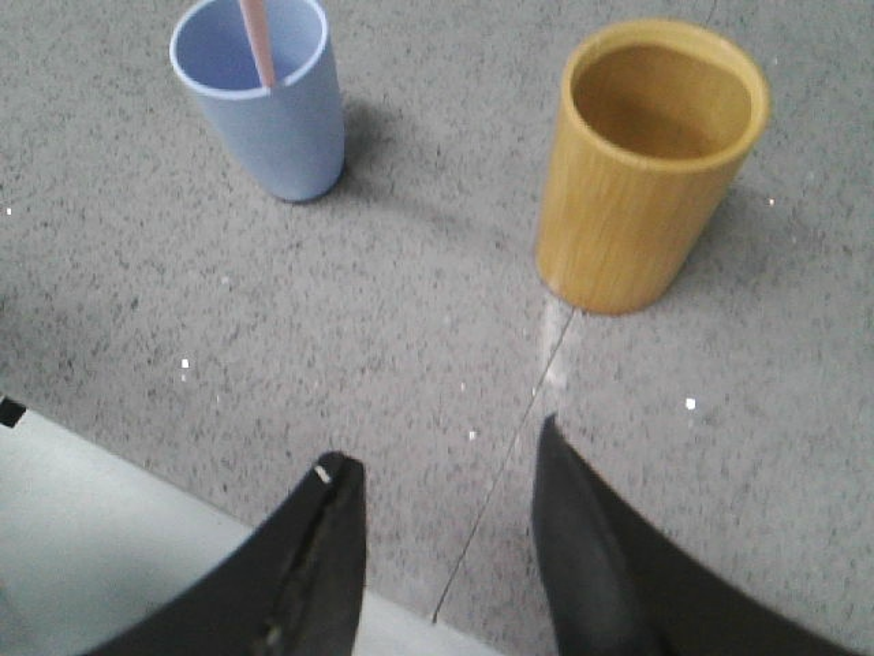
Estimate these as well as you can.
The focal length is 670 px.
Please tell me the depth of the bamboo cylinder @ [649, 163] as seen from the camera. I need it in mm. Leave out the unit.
256
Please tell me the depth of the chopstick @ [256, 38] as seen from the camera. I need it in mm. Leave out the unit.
259
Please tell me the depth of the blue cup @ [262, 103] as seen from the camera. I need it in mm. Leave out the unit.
320
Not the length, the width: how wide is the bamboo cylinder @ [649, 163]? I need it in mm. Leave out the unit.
81
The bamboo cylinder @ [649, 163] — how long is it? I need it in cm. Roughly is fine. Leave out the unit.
14
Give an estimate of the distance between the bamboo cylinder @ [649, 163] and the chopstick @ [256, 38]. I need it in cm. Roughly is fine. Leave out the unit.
16
